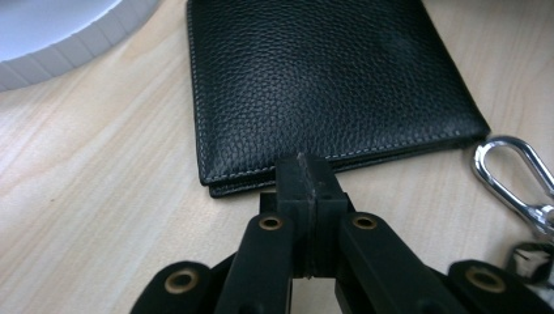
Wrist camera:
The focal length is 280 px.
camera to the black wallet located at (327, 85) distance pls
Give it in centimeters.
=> 12.2 cm
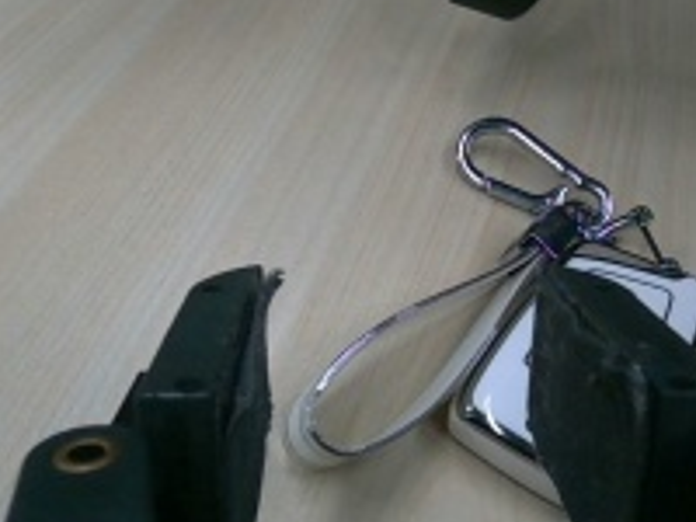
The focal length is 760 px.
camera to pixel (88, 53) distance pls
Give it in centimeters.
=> 22.9 cm
